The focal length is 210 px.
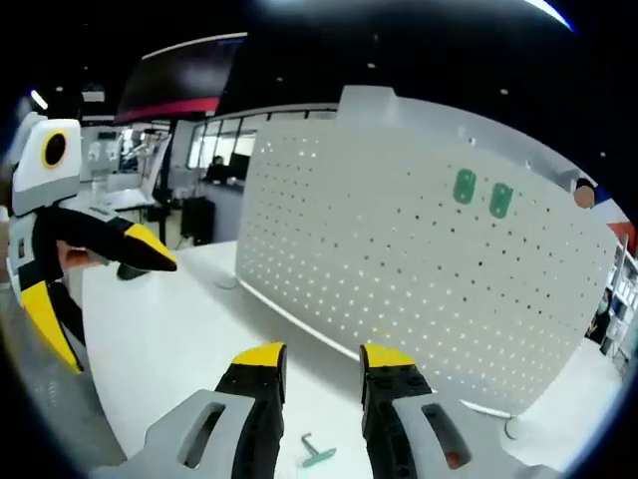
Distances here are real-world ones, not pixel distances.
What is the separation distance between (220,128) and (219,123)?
17.9cm

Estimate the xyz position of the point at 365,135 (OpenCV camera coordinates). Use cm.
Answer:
(6.2, -16.2, 27.0)

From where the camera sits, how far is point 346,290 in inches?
12.74

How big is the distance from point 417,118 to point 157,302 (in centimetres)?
305.4

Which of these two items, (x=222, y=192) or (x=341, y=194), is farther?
(x=222, y=192)

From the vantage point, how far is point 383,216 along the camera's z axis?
0.907 ft

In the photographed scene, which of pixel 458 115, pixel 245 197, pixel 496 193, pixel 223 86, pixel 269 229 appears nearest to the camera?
pixel 496 193

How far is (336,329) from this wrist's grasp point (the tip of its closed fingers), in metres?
0.233

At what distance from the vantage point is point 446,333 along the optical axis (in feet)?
0.803

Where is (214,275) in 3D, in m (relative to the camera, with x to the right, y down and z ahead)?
(-0.267, 0.070, 0.474)

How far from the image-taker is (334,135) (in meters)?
0.295

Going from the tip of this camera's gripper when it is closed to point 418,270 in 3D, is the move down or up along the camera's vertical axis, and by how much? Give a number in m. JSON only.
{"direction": "up", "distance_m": 0.024}

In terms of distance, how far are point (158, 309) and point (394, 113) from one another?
9.792 ft

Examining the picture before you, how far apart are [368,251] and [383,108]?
2820 millimetres

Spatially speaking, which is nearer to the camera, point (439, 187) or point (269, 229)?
point (439, 187)

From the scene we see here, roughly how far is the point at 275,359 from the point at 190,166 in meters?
5.494

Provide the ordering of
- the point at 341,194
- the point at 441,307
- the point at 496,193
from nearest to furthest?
the point at 496,193, the point at 441,307, the point at 341,194

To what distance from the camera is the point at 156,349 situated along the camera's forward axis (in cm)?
21.8

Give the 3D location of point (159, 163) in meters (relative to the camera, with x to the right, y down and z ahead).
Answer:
(-0.565, -0.293, 0.529)

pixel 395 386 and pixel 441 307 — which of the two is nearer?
pixel 395 386

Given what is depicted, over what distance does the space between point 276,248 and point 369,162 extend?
0.227 metres

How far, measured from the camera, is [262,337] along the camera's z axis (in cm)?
33.2

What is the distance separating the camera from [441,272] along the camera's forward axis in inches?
9.57

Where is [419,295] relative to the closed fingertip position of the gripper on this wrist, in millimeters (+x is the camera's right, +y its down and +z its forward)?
(121, 11, 135)

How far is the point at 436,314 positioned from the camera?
0.251 meters

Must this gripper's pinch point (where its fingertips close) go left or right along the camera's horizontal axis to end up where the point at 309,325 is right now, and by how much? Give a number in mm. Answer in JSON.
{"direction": "left", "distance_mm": 36}

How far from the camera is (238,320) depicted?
0.354m
